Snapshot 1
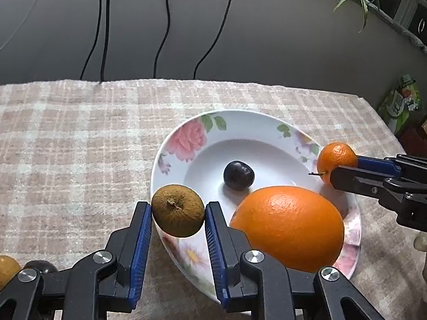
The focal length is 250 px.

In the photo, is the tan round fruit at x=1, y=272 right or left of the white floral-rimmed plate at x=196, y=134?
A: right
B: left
B

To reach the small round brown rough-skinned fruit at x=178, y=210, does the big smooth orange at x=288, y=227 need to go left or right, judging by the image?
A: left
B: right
A

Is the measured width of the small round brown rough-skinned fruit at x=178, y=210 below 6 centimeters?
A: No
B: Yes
B

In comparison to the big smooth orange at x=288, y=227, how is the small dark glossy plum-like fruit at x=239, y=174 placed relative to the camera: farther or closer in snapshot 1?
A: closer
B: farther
B

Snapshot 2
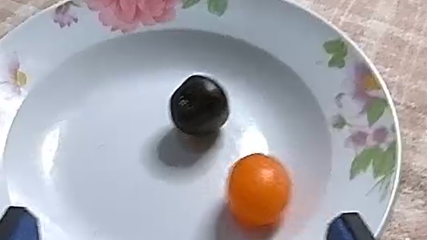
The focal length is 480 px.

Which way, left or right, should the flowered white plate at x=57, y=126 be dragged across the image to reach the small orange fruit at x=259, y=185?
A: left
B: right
B

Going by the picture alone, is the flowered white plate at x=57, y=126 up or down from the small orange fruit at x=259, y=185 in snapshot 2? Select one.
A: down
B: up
B

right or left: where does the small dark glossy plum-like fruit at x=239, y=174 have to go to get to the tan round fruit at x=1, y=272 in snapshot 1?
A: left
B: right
A

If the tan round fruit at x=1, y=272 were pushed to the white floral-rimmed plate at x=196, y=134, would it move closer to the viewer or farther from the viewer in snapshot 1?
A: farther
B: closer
A

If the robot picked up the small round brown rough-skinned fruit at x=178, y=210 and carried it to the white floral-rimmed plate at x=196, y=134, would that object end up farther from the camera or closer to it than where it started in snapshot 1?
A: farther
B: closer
A

